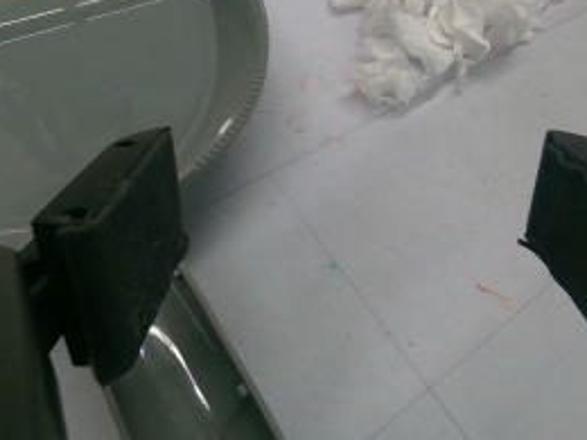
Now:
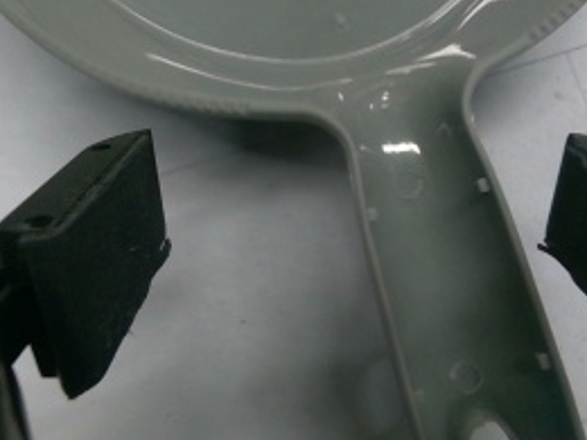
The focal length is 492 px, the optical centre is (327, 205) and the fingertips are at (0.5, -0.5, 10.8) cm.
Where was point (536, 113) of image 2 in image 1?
[256, 220]
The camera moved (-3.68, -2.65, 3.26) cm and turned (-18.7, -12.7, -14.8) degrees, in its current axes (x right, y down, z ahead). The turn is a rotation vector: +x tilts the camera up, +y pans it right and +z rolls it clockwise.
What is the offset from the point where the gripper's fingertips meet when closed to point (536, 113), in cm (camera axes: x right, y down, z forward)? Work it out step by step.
Match in image 1: (256, 220)
Lens distortion: small
Without the rotation = (256, 220) rotated by (18.7, 12.7, 14.8) degrees = (385, 51)
Shift in x = 385 - 536 = -151 px
Pixels from centre = 385 - 327 = 58 px
Depth = (focal length × move right - pixels from centre × move ahead) / shift = (492 × (-3.68) - 58 × 3.26) / (-151) = (-1810.56 - 189.08) / (-151) = -1999.64 / (-151) = 13.2 cm
Right of the camera = (x - centre x) × depth / focal length = (536 - 327) × 13.2 / 492 = 5.6 cm
Down from the camera = (y - centre y) × depth / focal length = (113 - 205) × 13.2 / 492 = -2.5 cm
Offset = (right, down, depth) - fingertips = (5.6, -2.5, 13.2) - (0.5, -0.5, 10.8) = (5.1, -2.0, 2.4) cm
Between the fingers? no
